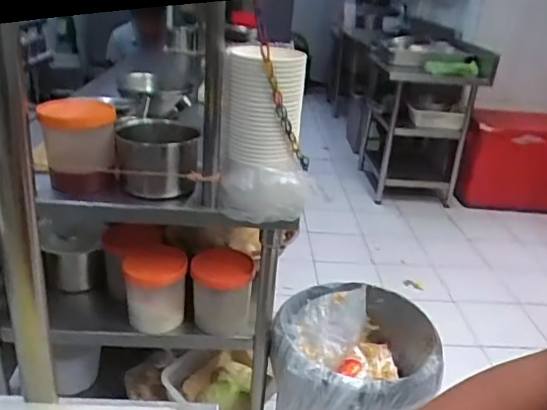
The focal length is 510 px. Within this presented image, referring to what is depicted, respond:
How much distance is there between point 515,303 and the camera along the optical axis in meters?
2.318

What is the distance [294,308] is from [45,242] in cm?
64.9

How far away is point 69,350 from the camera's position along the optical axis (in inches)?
45.97

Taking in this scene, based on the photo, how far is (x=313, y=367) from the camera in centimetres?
104.4

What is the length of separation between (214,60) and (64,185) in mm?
399

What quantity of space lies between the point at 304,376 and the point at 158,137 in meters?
0.585

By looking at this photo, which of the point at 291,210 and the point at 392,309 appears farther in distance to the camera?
the point at 392,309

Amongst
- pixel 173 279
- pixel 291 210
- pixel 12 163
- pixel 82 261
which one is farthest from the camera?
pixel 82 261

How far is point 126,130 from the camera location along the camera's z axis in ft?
3.673

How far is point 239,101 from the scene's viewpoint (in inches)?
37.15

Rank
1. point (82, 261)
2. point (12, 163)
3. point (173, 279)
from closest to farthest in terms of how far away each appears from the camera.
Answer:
1. point (12, 163)
2. point (173, 279)
3. point (82, 261)

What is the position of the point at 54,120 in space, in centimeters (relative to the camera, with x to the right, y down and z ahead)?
(-41.4, -16.0, 96.9)

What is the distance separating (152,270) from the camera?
1103mm

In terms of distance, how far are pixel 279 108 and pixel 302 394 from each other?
575 millimetres

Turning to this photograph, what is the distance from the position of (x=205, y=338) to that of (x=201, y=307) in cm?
7.1

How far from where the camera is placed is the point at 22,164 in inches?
16.72

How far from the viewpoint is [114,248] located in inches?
48.34

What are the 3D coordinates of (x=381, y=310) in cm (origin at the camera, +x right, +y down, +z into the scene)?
(27.9, 27.4, 132.8)

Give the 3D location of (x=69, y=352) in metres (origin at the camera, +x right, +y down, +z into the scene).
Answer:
(-0.468, 0.338, 1.174)

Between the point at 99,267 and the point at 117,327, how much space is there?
157mm

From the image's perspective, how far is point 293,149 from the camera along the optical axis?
3.082 ft

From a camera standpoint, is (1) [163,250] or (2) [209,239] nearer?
(1) [163,250]

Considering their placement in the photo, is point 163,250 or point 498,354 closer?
point 163,250
